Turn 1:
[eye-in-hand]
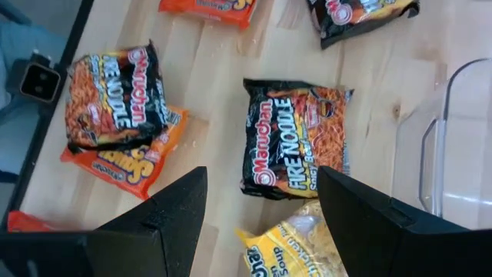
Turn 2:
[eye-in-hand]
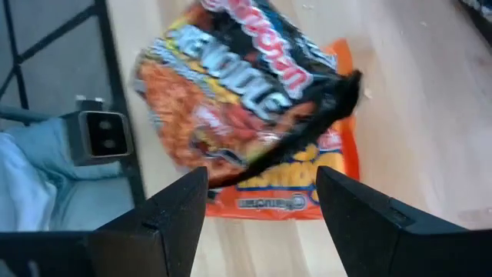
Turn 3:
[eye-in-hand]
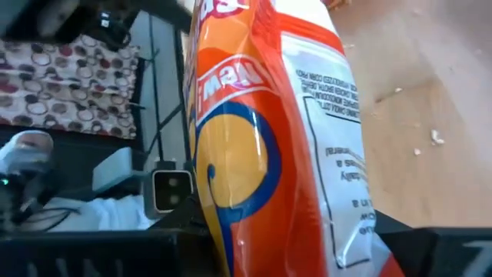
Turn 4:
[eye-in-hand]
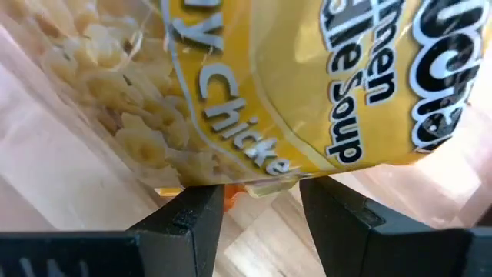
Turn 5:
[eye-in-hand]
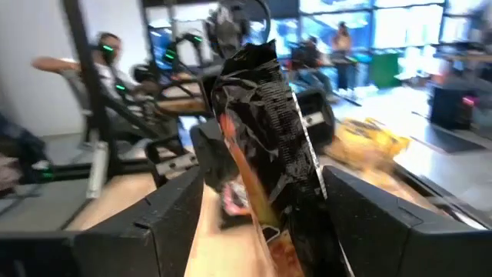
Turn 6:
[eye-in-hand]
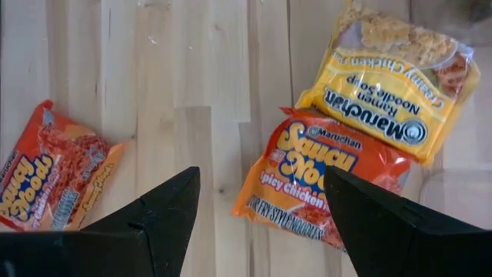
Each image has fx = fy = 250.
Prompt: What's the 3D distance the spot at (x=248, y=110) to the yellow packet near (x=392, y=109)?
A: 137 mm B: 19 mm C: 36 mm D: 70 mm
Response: A: 137 mm

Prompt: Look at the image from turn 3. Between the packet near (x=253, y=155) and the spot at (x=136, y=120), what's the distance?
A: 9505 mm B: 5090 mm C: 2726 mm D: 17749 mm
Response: C: 2726 mm

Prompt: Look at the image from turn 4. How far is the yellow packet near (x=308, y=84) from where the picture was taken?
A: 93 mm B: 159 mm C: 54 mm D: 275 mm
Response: C: 54 mm

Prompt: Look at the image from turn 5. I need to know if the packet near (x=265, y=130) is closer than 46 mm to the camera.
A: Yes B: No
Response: B: No

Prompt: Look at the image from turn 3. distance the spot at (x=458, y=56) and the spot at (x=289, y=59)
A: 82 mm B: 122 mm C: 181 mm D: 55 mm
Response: B: 122 mm

